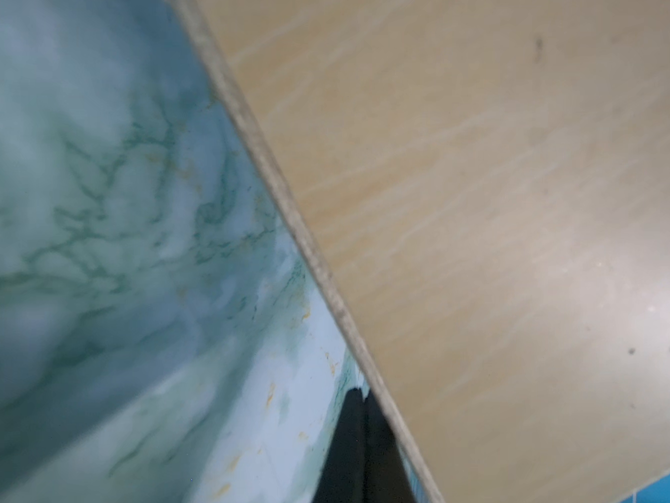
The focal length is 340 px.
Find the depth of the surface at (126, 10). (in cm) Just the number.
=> 7.5
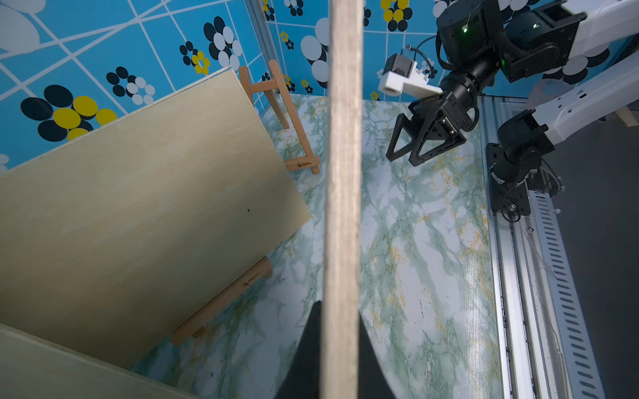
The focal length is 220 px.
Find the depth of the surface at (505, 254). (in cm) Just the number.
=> 43.7
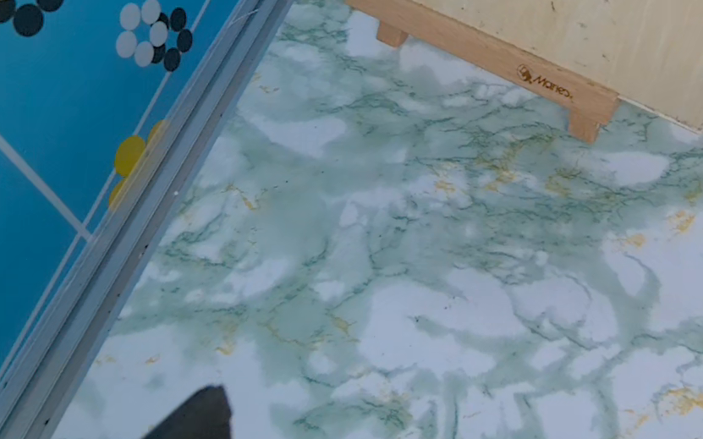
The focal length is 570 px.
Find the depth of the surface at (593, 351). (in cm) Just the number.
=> 30.5
